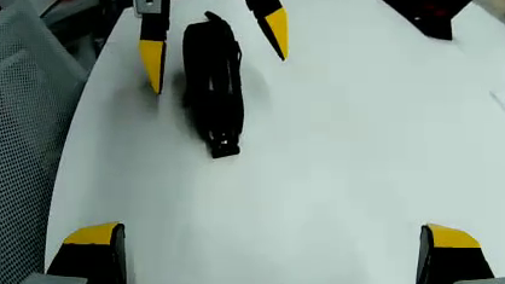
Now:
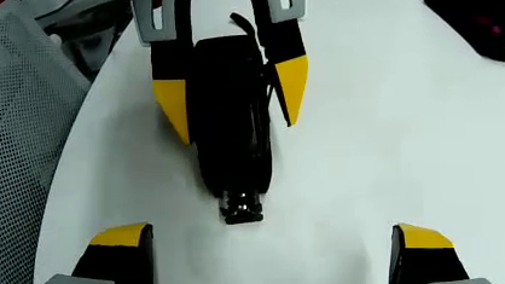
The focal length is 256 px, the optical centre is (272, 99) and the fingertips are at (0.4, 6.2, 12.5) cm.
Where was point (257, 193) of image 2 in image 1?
[234, 133]
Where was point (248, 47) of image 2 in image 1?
[222, 27]
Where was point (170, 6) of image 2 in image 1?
out of view
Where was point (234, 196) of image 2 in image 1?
[217, 134]
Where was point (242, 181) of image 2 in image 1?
[222, 123]
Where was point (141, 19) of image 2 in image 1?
out of view
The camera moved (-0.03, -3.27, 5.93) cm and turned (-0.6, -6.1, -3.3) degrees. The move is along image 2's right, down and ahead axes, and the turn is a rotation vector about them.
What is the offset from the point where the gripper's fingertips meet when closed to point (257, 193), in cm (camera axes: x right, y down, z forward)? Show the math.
Same point in image 1: (234, 133)
Lens distortion: small
With the camera's turn undone = (234, 133) rotated by (0.6, 6.1, 3.3) degrees = (260, 128)
Disparity in y = 128 - 193 = -65 px
Pixels from centre = 128 - 99 = 29 px
Depth = (focal length · move down - pixels from centre · move ahead) / disparity = (256 · (-3.27) - 29 · 5.93) / (-65) = (-837.12 - 171.97) / (-65) = -1009.09 / (-65) = 15.5 cm
Right of the camera ≈ -0.9 cm
Down from the camera ≈ 6.0 cm
Offset = (right, down, depth) - fingertips = (-0.9, 6.0, 15.5) - (0.4, 6.2, 12.5) = (-1.3, -0.2, 3.0) cm
Between the fingers? no
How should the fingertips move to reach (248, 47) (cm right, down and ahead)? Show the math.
Same point in image 1: (222, 27)
Lens distortion: too large to triangulate
Depth by eye ≈ 14.7 cm
Right of the camera = (x - centre x) · depth / focal length = (248 - 272) · 14.7 / 256 = -1.4 cm
Down from the camera = (y - centre y) · depth / focal length = (47 - 99) · 14.7 / 256 = -3.0 cm
Offset = (right, down, depth) - fingertips = (-1.4, -3.0, 14.7) - (0.4, 6.2, 12.5) = (-1.8, -9.2, 2.2) cm
Between the fingers? no
